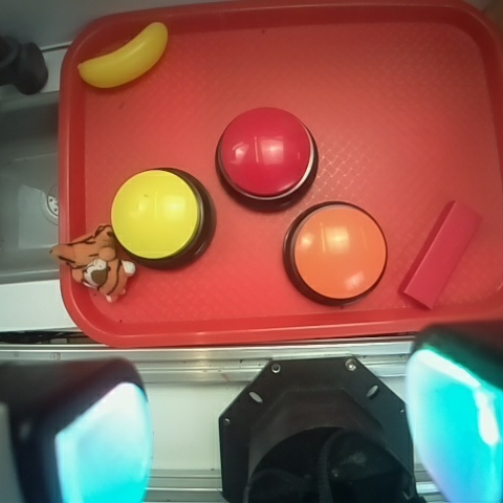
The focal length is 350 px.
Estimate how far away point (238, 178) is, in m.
0.300
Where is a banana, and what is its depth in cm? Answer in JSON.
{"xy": [123, 56], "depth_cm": 31.4}
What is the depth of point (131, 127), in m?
0.327
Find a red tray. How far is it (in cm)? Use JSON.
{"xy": [403, 94], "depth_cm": 33.6}
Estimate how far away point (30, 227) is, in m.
0.331
